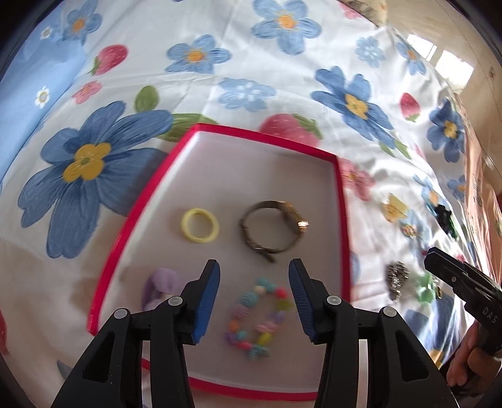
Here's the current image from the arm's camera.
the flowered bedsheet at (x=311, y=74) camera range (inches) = 15.3
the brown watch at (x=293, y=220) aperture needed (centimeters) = 6.0
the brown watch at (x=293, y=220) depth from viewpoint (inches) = 7.6
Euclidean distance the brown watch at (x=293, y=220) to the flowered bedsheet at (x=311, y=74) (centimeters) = 43.0
